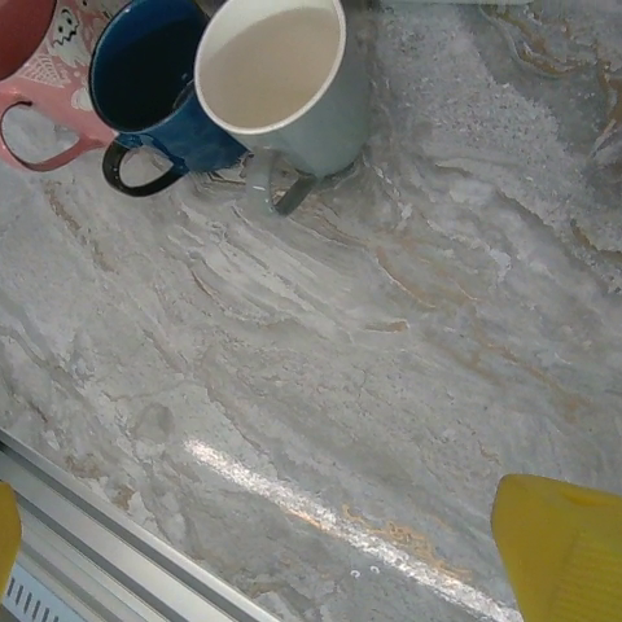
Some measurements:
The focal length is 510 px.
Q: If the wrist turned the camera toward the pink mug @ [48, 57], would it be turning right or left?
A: left
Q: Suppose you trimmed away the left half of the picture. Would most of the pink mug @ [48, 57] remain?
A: no
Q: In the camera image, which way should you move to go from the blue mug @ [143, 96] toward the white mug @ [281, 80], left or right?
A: right
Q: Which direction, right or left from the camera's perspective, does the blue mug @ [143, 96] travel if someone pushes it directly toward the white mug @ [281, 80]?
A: right
